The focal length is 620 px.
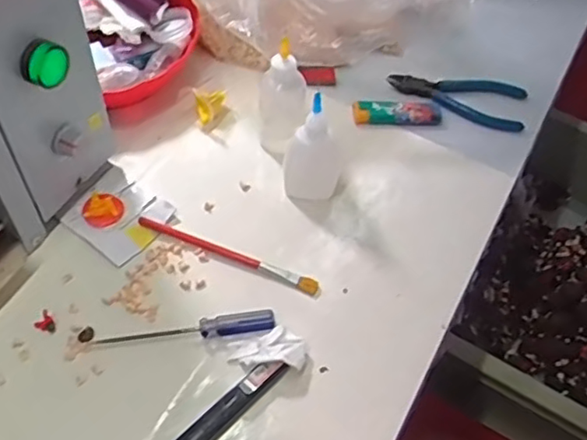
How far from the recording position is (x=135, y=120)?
542mm

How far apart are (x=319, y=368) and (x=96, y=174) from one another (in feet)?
0.765

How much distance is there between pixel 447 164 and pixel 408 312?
15.3 centimetres

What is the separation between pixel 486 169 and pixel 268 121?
0.653 ft

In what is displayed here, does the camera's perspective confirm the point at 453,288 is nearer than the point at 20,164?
No

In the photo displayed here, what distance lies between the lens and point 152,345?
0.424m

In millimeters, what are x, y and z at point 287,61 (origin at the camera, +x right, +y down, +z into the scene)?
(-4, -120, 469)

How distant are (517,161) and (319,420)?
0.298 metres

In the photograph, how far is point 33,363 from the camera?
41.2cm

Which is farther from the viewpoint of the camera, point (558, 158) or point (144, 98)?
point (558, 158)

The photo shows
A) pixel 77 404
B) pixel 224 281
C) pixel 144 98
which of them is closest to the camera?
pixel 77 404

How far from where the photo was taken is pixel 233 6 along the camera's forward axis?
0.484 meters

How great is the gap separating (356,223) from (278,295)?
0.309 feet

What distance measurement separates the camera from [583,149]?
0.797m

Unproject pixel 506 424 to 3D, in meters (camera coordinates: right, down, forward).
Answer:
(0.233, 0.224, 0.680)

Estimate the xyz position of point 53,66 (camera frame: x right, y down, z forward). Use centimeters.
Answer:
(-14.6, -9.4, 37.8)

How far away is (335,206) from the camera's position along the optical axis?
502mm

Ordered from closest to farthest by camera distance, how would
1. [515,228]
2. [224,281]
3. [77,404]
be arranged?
[77,404] < [224,281] < [515,228]

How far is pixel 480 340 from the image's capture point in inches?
29.15

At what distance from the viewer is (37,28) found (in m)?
0.382

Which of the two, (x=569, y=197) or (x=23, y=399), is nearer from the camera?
(x=23, y=399)

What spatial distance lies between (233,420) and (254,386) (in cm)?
2.5

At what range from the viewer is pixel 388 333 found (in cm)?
44.9
